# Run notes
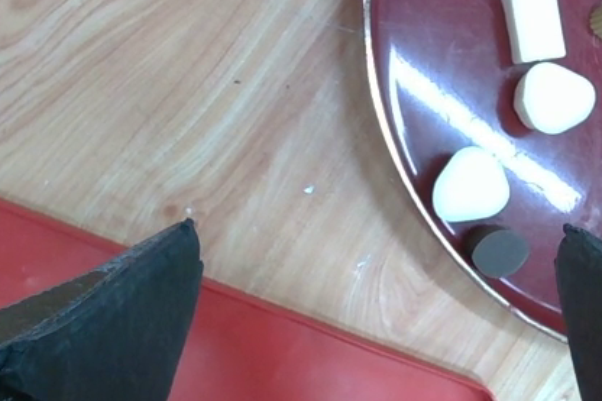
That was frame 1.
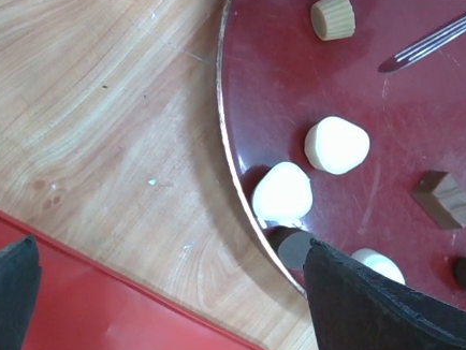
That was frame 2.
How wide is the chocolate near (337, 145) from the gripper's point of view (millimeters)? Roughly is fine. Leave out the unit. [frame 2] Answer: 34
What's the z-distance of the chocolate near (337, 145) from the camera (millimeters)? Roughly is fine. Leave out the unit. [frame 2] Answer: 251
